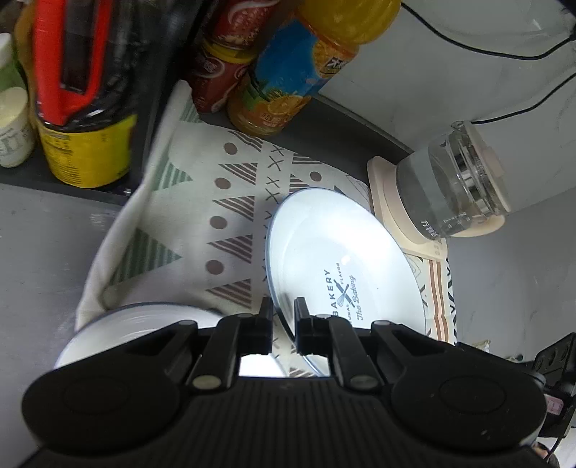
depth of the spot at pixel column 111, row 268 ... 174 millimetres.
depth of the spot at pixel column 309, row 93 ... 254 millimetres.
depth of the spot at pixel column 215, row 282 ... 238 millimetres.
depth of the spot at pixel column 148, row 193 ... 193 millimetres.
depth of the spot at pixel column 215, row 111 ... 290 millimetres.
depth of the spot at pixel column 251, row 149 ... 301 millimetres.
